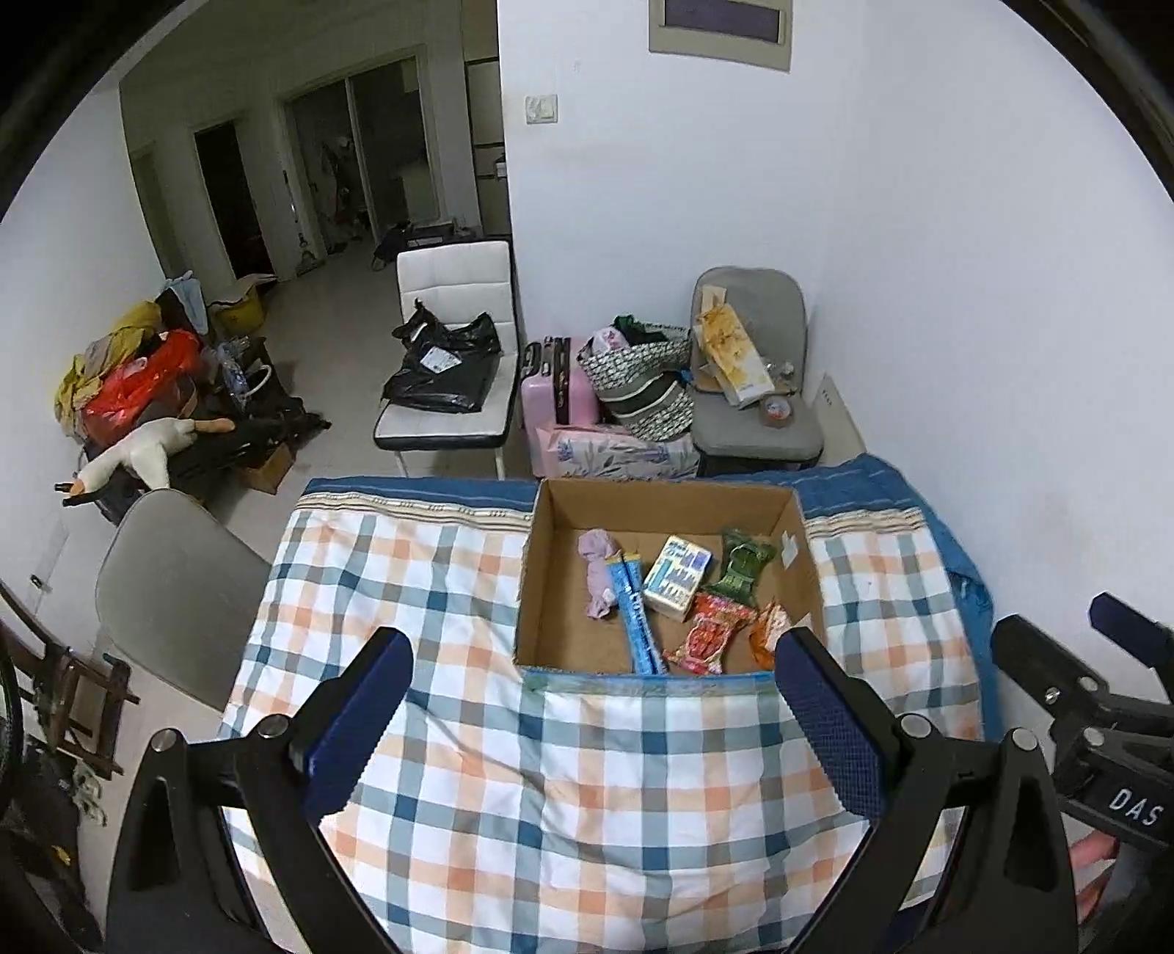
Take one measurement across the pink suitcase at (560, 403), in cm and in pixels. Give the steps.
Real size ≈ 22.2 cm
Opposite edges: (521, 411), (595, 397)
Size in pixels = sqrt((595 - 521)^2 + (411 - 397)^2) = 75 px
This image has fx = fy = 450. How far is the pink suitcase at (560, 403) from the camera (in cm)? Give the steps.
Distance from the camera = focal length * real size / size in pixels = 450 * 22.2 / 75 = 133.2 cm
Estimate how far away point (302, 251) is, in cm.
299.0
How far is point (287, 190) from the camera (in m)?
2.514
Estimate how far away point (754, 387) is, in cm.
121.2
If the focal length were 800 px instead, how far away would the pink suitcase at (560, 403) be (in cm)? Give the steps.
Distance from the camera = focal length * real size / size in pixels = 800 * 22.2 / 75 = 236.8 cm
